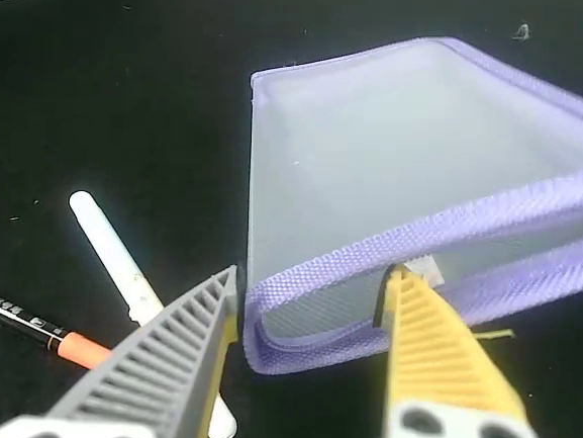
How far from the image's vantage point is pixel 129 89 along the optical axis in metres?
0.316

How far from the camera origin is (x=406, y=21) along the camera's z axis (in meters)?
0.399

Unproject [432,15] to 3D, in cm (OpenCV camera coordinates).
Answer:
(12.6, -18.1, 40.9)

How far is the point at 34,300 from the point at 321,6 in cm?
32.7

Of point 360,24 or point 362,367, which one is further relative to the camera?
point 360,24

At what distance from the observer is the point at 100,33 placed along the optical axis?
0.352 metres

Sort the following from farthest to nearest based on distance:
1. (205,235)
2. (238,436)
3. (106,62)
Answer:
(106,62), (205,235), (238,436)

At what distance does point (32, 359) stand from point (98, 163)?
119 mm

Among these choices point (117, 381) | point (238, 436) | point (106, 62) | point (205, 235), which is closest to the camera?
point (117, 381)

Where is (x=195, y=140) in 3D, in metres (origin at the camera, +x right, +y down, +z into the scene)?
(-0.061, -0.050, 0.290)

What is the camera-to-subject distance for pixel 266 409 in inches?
7.62

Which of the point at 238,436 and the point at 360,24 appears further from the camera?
the point at 360,24

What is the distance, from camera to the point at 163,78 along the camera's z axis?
32.6 centimetres

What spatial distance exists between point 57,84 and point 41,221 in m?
0.119

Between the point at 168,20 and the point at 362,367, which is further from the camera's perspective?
the point at 168,20

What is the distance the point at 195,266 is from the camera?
234 mm

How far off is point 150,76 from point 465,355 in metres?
0.300

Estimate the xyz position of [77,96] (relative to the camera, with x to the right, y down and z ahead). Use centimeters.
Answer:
(-14.4, -8.2, 30.7)

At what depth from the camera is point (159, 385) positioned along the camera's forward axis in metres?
0.087

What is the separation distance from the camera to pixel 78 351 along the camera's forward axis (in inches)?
7.58

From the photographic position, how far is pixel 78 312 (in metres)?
0.213

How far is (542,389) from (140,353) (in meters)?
0.187

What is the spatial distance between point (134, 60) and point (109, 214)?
144 millimetres
